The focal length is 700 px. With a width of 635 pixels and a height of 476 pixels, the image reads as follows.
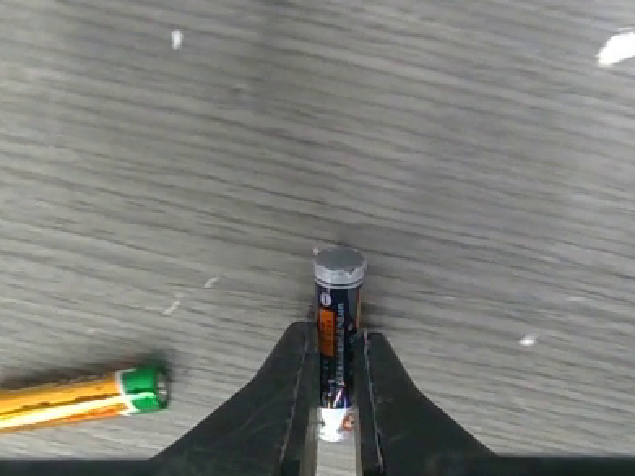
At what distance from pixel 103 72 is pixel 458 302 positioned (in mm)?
85

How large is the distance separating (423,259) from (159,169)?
5.6 centimetres

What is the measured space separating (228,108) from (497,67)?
5.1 centimetres

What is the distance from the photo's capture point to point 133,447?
0.170 meters

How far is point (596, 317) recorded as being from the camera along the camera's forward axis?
14.7 centimetres

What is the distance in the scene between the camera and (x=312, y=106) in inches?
5.33

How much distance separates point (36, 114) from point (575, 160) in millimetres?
106

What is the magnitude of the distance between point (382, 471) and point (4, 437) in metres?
0.130

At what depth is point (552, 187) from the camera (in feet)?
0.451

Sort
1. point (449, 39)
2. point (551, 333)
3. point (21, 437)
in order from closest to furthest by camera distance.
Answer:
point (449, 39) < point (551, 333) < point (21, 437)

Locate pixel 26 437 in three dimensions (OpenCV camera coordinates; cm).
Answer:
(-7.0, 4.8, 17.1)

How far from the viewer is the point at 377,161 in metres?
0.139

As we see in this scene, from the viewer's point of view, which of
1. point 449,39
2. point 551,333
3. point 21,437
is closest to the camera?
point 449,39

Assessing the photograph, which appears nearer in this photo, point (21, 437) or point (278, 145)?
point (278, 145)

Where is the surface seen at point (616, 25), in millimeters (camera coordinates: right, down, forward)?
(54, -38, 125)

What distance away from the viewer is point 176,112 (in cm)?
13.8

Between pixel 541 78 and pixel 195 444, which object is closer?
pixel 195 444

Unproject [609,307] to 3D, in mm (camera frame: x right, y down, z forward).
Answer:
(62, 15, 146)

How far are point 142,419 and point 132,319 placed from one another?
2.7 centimetres

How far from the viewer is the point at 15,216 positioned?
0.149 m

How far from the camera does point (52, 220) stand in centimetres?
14.9

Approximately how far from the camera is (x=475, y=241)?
5.62 inches

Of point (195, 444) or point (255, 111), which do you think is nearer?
point (195, 444)
